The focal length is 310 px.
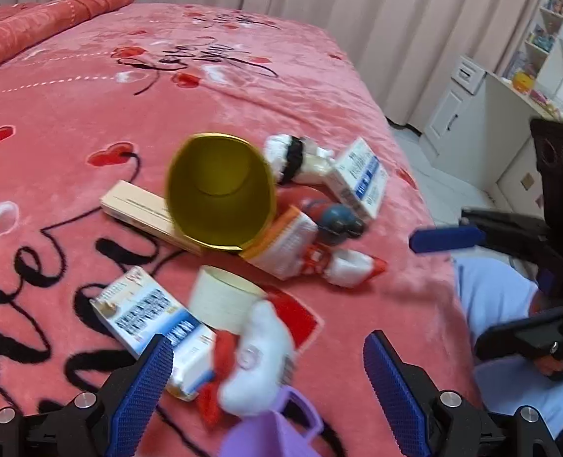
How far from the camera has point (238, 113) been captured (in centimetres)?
36.7

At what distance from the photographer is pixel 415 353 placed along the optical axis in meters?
0.190

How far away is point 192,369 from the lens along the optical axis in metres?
0.129

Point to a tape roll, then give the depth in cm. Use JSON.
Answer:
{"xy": [219, 295], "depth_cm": 15.2}

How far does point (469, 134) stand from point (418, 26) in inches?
28.14

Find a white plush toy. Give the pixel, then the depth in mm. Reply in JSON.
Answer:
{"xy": [259, 359], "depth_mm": 133}

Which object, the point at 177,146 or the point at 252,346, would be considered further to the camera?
the point at 177,146

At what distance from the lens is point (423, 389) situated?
0.244ft

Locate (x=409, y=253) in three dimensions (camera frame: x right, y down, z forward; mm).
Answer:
(120, 21, 268)

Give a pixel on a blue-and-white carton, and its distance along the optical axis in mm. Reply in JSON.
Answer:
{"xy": [155, 320], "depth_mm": 143}

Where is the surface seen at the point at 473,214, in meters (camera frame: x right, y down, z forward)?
(0.144, -0.015, 0.198)

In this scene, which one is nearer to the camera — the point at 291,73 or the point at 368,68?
the point at 291,73

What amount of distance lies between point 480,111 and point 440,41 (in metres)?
0.523

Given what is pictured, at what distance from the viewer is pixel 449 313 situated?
23.4 cm

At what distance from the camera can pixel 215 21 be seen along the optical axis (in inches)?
33.31

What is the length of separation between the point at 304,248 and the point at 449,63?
80.77 inches

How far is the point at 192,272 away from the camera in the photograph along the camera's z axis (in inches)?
7.78

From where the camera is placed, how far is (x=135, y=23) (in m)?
0.744

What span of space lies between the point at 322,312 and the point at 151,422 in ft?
0.420

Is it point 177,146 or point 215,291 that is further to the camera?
point 177,146
